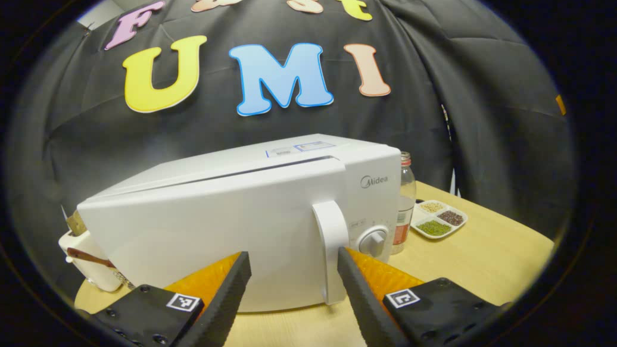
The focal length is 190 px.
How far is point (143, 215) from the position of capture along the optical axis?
12.8cm

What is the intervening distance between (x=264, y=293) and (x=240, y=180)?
170 millimetres

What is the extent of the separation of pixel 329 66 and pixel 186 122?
23.79 inches

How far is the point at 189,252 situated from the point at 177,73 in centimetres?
67.5

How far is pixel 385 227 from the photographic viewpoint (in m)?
0.21

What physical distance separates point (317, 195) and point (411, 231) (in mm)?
394

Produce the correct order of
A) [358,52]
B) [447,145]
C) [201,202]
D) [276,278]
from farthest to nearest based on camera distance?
[447,145] → [358,52] → [276,278] → [201,202]

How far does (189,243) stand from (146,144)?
557 millimetres

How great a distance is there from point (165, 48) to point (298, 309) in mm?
967

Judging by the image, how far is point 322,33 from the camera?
632 mm

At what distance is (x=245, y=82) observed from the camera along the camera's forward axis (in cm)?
56.8

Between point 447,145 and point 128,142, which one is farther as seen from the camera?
point 447,145

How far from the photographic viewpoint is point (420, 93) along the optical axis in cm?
76.5

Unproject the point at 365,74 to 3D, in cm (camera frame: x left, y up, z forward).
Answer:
(-26.4, 49.1, 71.3)

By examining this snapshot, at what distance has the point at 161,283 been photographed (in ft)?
0.49

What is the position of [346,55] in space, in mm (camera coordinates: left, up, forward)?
(-186, 589, 683)

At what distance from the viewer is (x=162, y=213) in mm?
134

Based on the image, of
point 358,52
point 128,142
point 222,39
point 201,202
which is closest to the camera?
point 201,202

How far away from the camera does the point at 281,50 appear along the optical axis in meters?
0.59

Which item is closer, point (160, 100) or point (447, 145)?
point (160, 100)

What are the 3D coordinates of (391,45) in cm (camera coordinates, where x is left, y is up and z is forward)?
(-46.8, 76.0, 72.2)

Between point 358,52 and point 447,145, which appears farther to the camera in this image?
point 447,145

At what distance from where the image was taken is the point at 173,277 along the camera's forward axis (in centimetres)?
15.3
